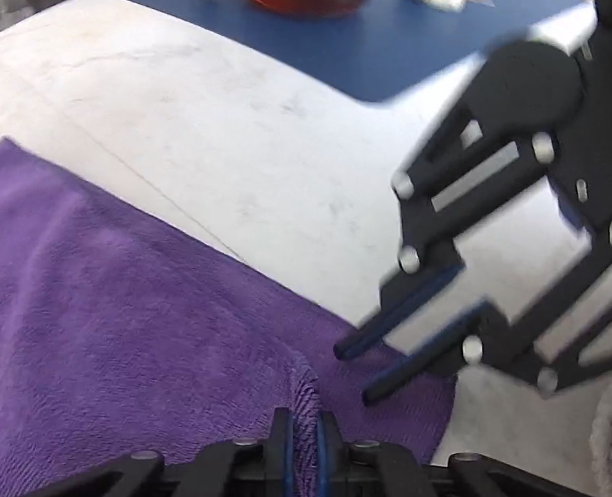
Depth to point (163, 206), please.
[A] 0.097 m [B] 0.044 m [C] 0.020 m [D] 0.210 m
D
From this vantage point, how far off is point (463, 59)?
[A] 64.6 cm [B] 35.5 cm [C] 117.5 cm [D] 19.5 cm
B
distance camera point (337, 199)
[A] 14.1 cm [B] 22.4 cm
B
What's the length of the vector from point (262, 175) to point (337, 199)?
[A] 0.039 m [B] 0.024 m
A
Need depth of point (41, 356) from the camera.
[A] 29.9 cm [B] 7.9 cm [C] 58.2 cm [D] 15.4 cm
D
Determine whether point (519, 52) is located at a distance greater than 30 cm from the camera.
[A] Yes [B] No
B
